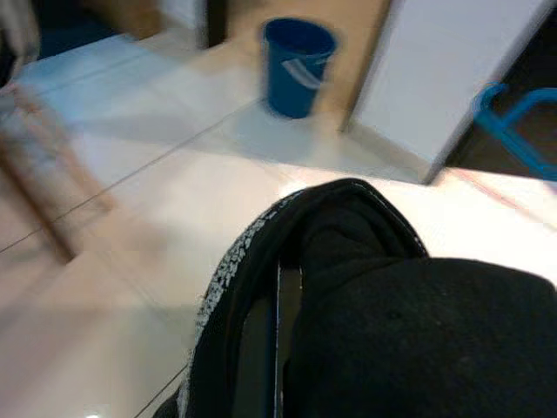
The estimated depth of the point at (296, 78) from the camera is 1.226 m.
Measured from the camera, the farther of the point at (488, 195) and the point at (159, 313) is the point at (488, 195).
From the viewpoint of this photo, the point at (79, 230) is 1.004 m away.
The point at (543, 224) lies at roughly 1.208 m from the camera.
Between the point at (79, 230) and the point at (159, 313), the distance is 0.350 m.
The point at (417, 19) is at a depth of 0.970 m.
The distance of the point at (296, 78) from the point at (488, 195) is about 0.786 m.
